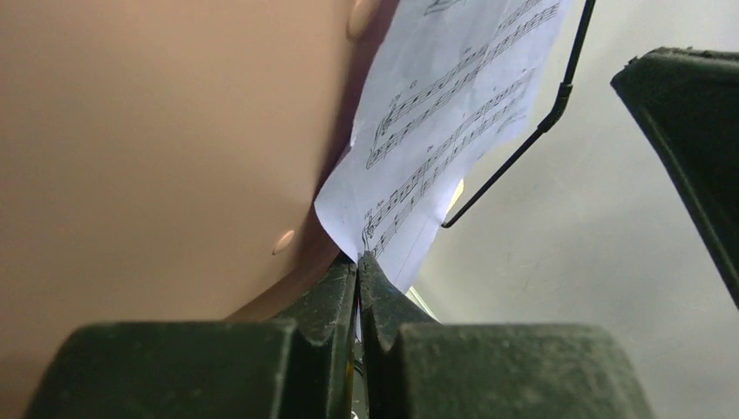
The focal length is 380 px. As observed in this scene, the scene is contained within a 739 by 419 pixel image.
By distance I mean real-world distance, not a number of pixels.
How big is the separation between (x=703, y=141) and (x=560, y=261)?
503 millimetres

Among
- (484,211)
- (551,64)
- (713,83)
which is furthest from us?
(484,211)

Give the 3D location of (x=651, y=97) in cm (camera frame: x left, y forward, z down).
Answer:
(-8.4, 10.9, -3.4)

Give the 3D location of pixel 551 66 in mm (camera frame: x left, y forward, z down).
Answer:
(-246, 487, -191)

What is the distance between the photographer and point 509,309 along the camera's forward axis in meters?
0.641

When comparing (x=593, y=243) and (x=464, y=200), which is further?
(x=464, y=200)

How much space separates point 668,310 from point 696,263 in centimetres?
7.3

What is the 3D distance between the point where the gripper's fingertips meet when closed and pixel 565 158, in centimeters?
46.1

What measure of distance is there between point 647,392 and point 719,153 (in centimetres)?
59.2

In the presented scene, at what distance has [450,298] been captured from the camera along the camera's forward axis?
72.6cm

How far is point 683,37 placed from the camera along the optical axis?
1.277 feet

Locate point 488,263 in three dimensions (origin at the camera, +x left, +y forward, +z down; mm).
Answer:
(-214, 642, 85)

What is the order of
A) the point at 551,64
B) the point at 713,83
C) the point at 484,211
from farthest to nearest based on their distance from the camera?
the point at 484,211 → the point at 551,64 → the point at 713,83

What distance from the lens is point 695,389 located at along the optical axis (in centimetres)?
48.7

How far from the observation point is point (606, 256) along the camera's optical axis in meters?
0.508

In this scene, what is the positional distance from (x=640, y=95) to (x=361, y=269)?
0.100m

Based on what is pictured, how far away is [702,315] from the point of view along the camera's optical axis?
45.6 cm

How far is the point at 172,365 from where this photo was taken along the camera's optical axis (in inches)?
1.24

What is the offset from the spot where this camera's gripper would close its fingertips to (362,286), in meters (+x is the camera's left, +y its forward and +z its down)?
(-0.002, -0.043, 0.003)

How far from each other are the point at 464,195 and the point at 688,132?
0.537 metres

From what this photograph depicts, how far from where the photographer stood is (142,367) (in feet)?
0.103

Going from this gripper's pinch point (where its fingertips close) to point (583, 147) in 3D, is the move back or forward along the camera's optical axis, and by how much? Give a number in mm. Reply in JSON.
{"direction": "forward", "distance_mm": 338}

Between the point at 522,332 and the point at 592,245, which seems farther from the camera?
the point at 592,245

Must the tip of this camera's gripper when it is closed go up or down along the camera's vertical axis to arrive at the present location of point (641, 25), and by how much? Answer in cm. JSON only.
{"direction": "up", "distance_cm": 22.4}

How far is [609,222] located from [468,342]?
55.9 centimetres

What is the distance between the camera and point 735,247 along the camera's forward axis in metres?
0.096

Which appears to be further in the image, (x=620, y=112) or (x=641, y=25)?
(x=620, y=112)
